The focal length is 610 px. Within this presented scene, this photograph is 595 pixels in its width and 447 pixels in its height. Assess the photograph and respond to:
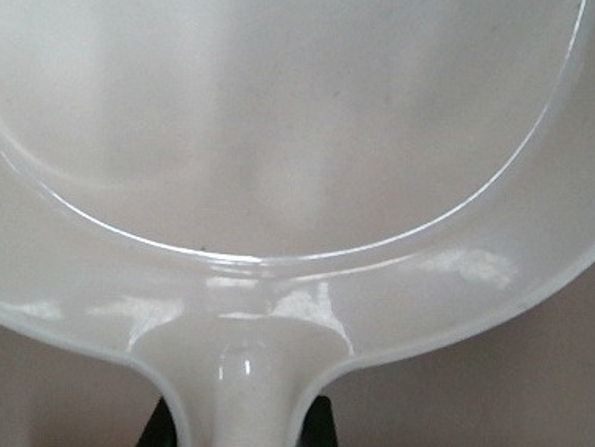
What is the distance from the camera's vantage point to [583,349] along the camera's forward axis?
33.2cm

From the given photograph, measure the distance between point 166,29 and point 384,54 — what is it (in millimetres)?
74

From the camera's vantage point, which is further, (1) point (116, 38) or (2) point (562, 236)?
(1) point (116, 38)

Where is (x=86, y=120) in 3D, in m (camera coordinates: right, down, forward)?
(-0.072, -0.035, 0.205)

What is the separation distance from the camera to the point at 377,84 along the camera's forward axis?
0.675ft

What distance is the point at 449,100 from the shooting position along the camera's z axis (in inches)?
8.06

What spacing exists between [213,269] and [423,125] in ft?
0.275

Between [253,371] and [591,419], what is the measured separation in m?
0.258

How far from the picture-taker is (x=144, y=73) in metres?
0.205

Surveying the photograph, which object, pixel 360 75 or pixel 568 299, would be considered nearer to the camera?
pixel 360 75

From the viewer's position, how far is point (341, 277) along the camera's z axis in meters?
0.192

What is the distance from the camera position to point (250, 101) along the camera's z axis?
0.206 metres

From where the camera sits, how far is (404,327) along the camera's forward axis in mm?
161

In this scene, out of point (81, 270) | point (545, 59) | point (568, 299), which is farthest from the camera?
point (568, 299)

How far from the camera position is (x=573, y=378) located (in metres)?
0.334

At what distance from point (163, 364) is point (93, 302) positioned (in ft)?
0.096

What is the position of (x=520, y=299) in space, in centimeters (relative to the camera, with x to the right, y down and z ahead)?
(5.5, 1.9, 15.2)

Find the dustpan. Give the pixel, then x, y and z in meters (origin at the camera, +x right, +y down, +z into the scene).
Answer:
(261, 59), at (-0.012, -0.055, 0.205)
